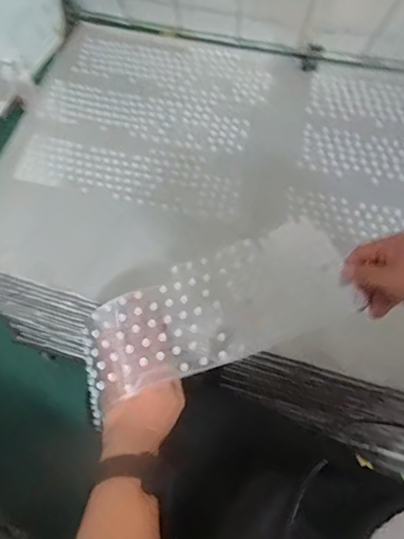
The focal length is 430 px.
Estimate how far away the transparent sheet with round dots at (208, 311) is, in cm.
48.6
